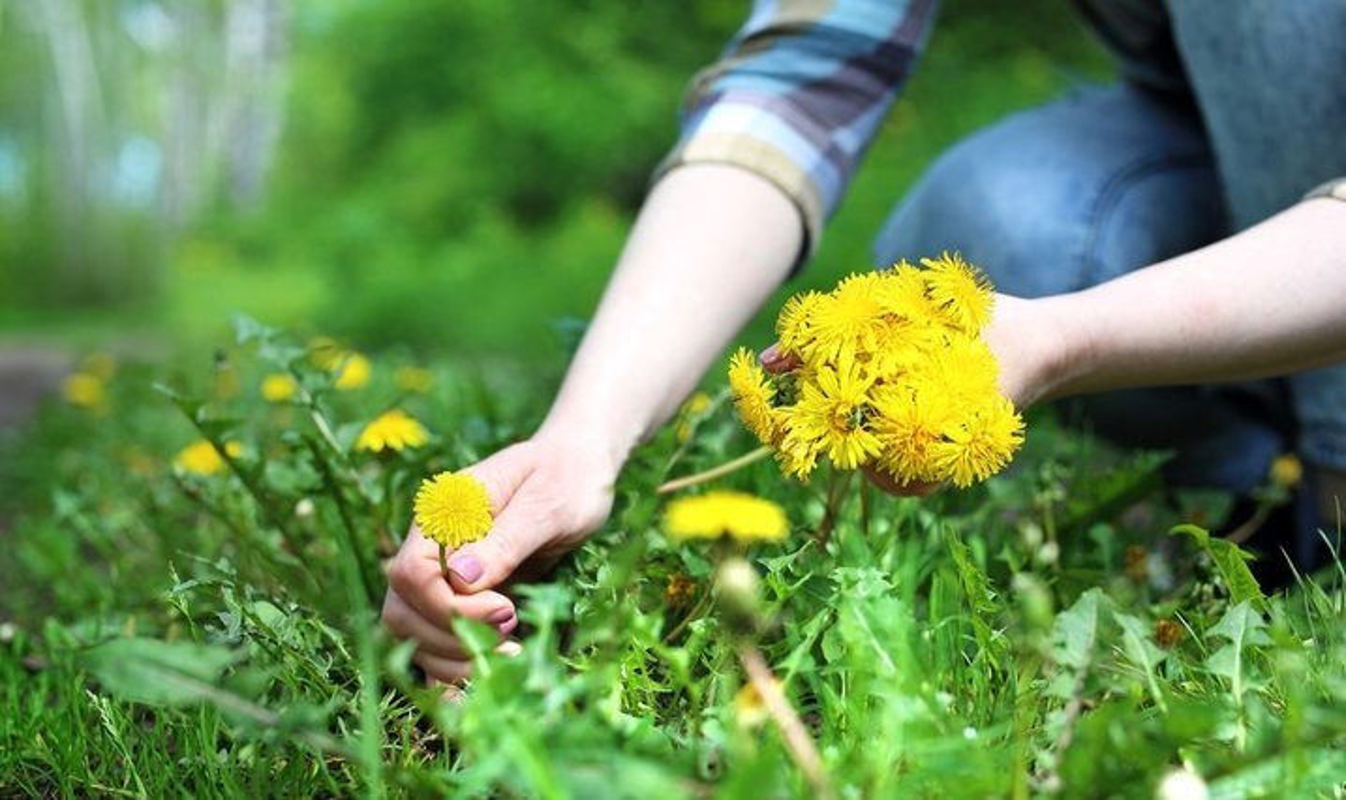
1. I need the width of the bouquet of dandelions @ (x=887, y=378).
0.125 meters.
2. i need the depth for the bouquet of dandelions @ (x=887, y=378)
1.024 meters.
